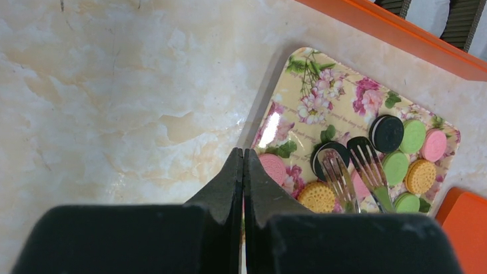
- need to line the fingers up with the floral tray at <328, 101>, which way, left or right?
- Right
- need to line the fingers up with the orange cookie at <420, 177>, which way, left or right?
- Right
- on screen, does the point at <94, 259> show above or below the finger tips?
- Below
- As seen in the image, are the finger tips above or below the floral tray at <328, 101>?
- Below
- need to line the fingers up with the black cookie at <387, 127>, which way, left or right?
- Right
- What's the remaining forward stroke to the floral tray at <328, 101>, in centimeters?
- About 13.7 centimeters
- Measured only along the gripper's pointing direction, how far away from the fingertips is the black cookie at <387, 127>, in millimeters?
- About 129 millimeters
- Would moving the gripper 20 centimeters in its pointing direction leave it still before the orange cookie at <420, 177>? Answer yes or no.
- No
